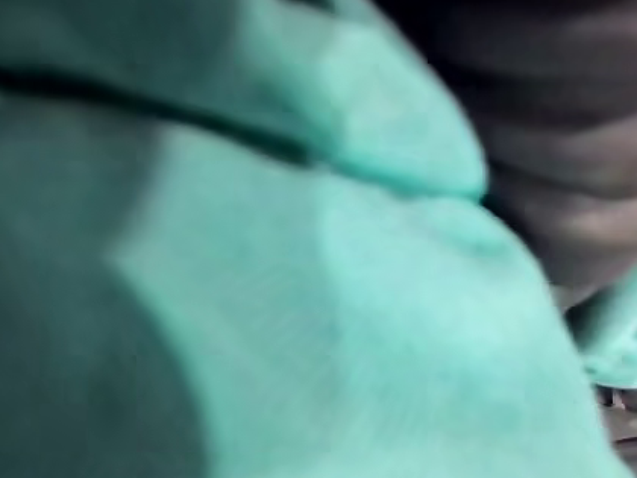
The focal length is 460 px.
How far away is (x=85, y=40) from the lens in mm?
45

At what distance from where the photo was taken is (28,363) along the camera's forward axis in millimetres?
41

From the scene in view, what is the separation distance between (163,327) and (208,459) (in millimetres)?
12

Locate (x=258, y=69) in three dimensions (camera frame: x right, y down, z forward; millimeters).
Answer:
(-6, -17, 47)

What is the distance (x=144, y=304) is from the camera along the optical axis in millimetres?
43

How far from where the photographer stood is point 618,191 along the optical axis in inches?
2.33

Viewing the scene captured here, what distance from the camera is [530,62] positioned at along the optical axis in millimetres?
49

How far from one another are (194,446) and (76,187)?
2.6 cm

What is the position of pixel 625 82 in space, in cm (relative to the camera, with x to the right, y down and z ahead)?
(3.4, -1.7, 4.9)

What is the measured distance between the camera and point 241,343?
45mm

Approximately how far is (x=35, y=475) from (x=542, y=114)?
61mm

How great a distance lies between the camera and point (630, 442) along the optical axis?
0.326m

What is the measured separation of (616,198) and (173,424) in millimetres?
60

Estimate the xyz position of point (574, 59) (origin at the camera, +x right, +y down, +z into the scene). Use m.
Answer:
(0.027, -0.019, 0.048)

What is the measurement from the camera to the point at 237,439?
0.137 feet

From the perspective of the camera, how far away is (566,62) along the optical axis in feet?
0.158
